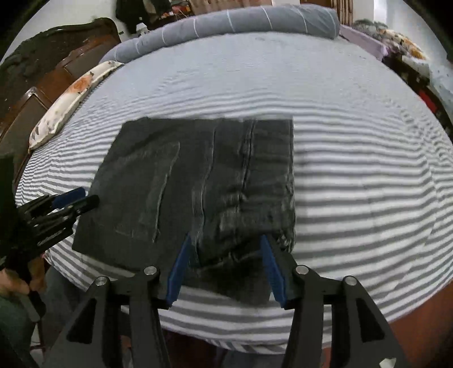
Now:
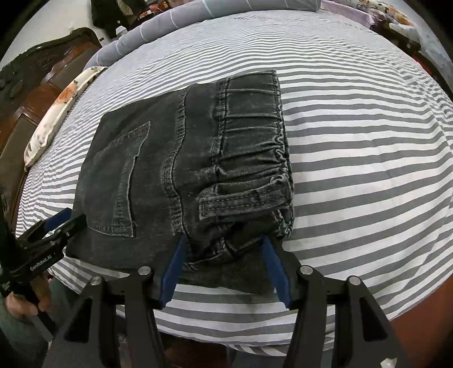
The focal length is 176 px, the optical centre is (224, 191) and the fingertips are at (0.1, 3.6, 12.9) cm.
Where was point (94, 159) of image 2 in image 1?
[116, 164]
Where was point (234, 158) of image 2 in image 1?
[254, 189]
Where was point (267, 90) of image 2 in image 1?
[284, 138]
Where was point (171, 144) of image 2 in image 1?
[201, 169]
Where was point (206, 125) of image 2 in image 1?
[232, 158]
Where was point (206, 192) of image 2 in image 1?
[229, 212]
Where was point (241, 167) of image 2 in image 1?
[259, 196]
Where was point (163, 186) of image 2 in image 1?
[193, 205]
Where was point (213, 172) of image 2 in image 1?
[237, 198]
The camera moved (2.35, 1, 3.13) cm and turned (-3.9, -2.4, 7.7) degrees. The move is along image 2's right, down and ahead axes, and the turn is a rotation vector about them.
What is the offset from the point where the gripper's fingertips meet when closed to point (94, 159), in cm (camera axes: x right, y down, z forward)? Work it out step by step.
In image 1: (116, 164)
Lens distortion: too large to triangulate
Depth by eye ≈ 18.2 cm
Right of the camera ≈ -17.2 cm
Down from the camera ≈ -4.3 cm
Offset = (right, down, depth) − fingertips = (-17.2, -4.3, 18.2) − (0.1, 3.6, 12.9) = (-17.3, -7.9, 5.3) cm
Would the fingertips close on that exact spot? no
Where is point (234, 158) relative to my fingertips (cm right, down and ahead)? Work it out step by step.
In image 1: (254, 189)
Lens distortion: small
Without the rotation = (254, 189) rotated by (3.9, 2.4, -7.7) degrees = (260, 172)
Parallax in x = 260 − 234 = 26 px
Pixels from centre = 260 − 224 = 36 px
Depth = (focal length × move right − pixels from centre × move ahead) / parallax = (176 × 2.35 − 36 × 3.13) / 26 = (413.6 − 112.68) / 26 = 300.92 / 26 = 11.6 cm
Right of the camera = (x − centre x) × depth / focal length = (234 − 224) × 11.6 / 176 = 0.7 cm
Down from the camera = (y − centre y) × depth / focal length = (158 − 191) × 11.6 / 176 = -2.2 cm
Offset = (right, down, depth) − fingertips = (0.7, -2.2, 11.6) − (0.1, 3.6, 12.9) = (0.6, -5.8, -1.3) cm
Would the fingertips close on that exact spot? no
